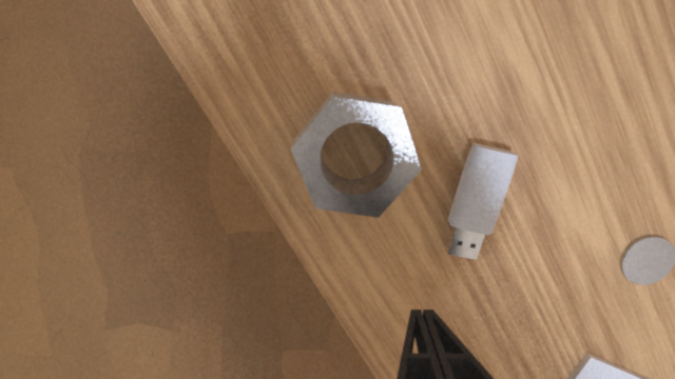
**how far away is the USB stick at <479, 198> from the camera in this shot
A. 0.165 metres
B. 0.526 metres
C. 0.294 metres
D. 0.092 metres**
A.

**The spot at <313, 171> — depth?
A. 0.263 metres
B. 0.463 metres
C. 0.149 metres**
C.

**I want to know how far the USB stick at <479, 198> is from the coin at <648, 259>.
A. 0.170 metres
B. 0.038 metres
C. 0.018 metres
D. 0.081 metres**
D.

